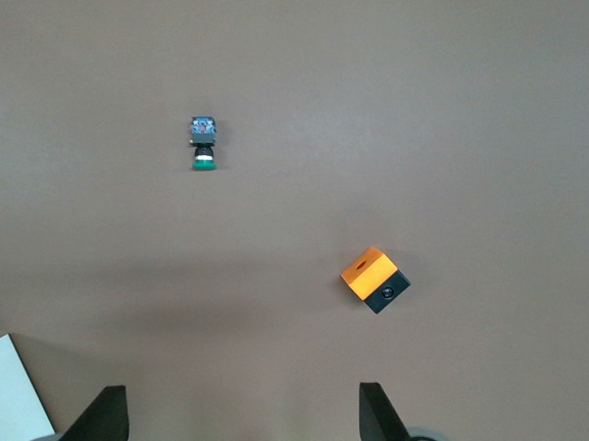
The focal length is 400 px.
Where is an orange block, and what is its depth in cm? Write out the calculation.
Pixel: (373, 267)
Edges: (352, 288), (386, 256)
Apparent span = sqrt((386 - 352)^2 + (288 - 256)^2) = 47 px
True span ≈ 7.0 cm
Depth = focal length * true span / apparent span = 400 * 7.0 / 47 = 59.6 cm
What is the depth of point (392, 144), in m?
0.63
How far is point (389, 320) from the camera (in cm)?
67.9
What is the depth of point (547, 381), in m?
0.69
